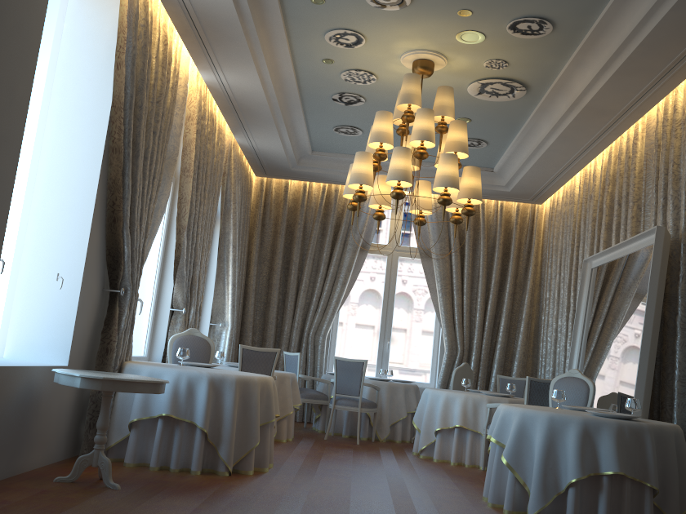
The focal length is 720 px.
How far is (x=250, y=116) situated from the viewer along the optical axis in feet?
30.8

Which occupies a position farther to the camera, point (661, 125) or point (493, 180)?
point (493, 180)

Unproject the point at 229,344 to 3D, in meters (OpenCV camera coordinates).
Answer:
(-1.71, 1.32, 10.94)

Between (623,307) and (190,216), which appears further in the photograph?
(190,216)

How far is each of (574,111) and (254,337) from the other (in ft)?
21.7

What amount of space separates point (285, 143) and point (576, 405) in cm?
560

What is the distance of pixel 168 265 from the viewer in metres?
8.81

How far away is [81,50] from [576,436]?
17.0ft

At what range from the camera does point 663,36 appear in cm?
616

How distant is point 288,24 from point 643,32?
3.32 m

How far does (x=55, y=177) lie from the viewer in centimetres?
606

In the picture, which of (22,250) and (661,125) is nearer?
(22,250)

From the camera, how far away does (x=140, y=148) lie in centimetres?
640

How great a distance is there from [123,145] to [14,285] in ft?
4.84

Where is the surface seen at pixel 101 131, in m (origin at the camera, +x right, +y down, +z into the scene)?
(-2.05, -1.06, 6.11)

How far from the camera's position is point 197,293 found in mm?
9034

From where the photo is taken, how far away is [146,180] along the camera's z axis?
6.68 m

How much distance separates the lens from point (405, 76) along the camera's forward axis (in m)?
7.41

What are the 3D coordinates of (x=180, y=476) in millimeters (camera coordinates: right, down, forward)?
(-1304, 1753, 5814)

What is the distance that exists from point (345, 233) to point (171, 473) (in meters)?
7.00

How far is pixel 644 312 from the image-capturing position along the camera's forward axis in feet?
22.9

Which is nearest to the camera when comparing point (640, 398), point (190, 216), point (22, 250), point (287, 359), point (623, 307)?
point (22, 250)

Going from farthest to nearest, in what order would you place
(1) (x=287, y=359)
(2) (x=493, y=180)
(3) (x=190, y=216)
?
(2) (x=493, y=180) > (1) (x=287, y=359) > (3) (x=190, y=216)
